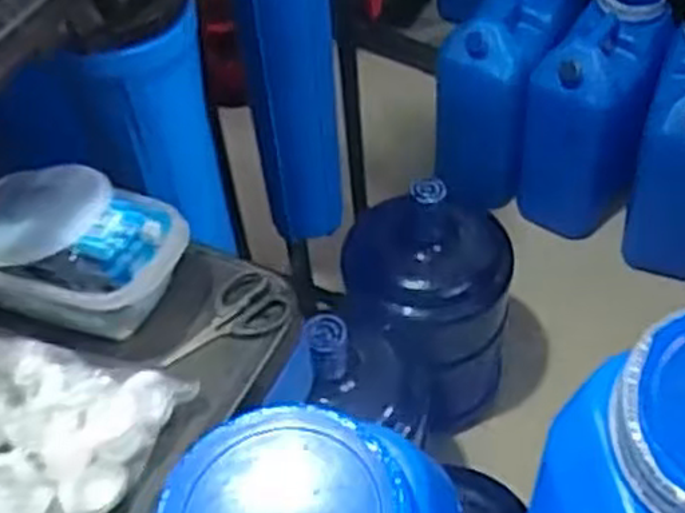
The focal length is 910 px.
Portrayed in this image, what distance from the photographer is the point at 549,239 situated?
1.819 m

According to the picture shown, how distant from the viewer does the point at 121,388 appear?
689mm

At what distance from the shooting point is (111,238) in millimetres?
720

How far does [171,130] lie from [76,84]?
10.3 centimetres

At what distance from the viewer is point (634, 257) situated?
5.565 ft

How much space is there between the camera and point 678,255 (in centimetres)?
160.6

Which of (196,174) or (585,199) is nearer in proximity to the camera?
(196,174)

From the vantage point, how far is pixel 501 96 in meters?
1.641

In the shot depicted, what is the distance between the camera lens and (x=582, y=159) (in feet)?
5.364

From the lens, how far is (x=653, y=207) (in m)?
1.601

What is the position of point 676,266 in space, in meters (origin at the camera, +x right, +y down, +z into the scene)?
(0.613, 0.017, 1.621)

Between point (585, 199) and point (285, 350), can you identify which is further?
point (585, 199)

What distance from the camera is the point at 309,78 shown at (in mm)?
1061

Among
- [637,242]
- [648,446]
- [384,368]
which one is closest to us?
[648,446]

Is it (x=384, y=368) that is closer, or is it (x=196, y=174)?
(x=196, y=174)

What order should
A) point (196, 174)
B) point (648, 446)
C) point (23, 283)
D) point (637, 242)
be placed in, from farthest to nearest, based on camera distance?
1. point (637, 242)
2. point (196, 174)
3. point (23, 283)
4. point (648, 446)

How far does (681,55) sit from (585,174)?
271mm

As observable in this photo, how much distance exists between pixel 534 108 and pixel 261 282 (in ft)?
3.207

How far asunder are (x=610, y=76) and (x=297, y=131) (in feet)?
2.523

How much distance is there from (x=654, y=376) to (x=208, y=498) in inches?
8.63

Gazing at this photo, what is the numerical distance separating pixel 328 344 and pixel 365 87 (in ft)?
3.942

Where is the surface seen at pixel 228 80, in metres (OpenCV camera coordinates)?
(-0.155, -0.244, 1.315)

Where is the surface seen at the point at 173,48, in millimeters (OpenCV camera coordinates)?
(-133, -167, 767)
